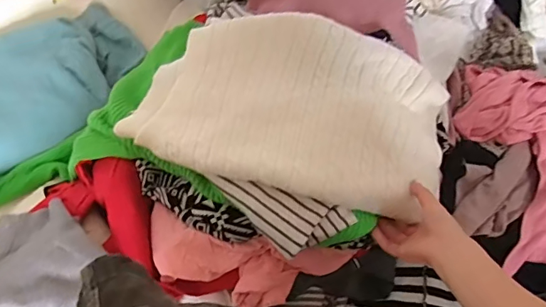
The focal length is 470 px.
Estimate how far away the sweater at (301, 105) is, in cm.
61.2
